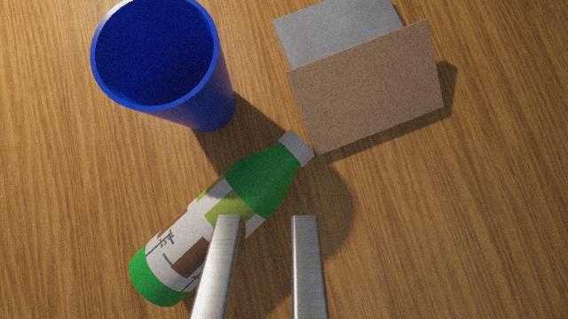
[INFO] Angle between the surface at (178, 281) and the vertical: 55°
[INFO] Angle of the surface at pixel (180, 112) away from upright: 7°
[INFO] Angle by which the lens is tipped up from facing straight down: 7°
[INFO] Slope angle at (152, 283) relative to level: 6°
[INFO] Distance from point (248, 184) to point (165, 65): 12 cm
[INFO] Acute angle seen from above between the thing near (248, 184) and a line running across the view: 43°
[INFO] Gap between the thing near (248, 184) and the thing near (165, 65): 4 cm
